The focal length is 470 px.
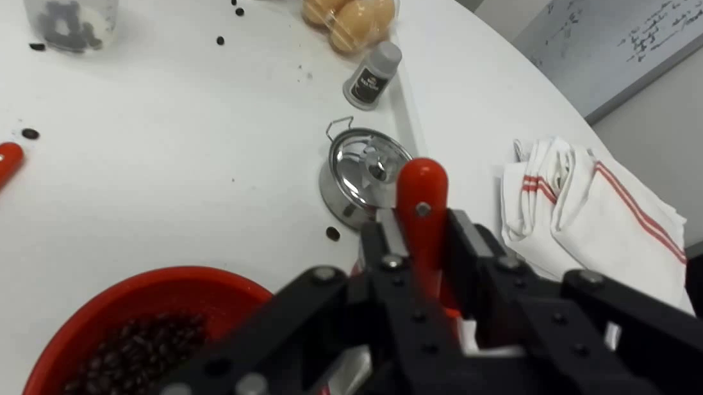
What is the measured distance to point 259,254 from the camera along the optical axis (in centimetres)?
37.3

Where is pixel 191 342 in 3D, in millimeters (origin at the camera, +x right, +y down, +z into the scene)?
(-103, 93, 299)

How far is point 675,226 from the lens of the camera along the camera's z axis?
530 mm

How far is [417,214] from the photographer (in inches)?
6.45

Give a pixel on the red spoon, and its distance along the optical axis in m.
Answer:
[423, 196], 0.164 m

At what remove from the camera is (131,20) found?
0.44 metres

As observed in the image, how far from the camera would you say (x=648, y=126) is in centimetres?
111.3

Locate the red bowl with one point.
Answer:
[191,293]

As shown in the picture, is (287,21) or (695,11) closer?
(287,21)

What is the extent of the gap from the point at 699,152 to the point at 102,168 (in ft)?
3.69

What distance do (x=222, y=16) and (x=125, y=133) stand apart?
0.631ft

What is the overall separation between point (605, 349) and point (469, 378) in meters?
0.03

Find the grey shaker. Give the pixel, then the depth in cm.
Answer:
(373, 75), 48.9 cm

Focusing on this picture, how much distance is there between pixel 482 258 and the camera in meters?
0.13

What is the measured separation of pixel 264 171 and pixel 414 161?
0.883 ft

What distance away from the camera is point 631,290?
0.12m

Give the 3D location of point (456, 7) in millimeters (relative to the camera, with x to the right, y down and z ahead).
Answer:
(171, -311, 770)

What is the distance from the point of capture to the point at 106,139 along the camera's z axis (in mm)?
364

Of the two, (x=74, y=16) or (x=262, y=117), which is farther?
(x=262, y=117)

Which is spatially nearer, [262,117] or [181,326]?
[181,326]
